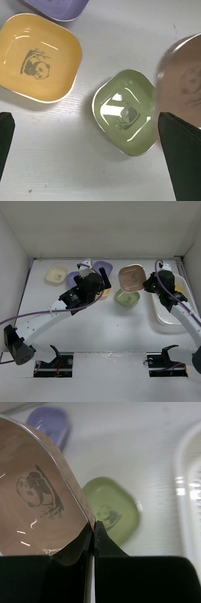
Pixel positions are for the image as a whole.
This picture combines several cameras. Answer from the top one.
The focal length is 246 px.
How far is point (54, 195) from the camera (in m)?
0.389
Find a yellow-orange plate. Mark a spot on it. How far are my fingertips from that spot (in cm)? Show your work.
Where the fingertips would meet: at (84, 117), depth ≈ 14.9 cm
Yellow-orange plate: at (34, 57), depth ≈ 43.2 cm
Ahead = object depth - fingertip depth = 43.2 - 14.9 = 28.3 cm
Right of the fingertips ≈ -9.9 cm
Down from the fingertips ≈ -7.5 cm
Total distance = sqrt(ahead^2 + right^2 + down^2) = sqrt(28.3^2 + (-9.9)^2 + (-7.5)^2) = 30.9 cm
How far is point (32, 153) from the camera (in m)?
0.391
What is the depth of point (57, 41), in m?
0.443
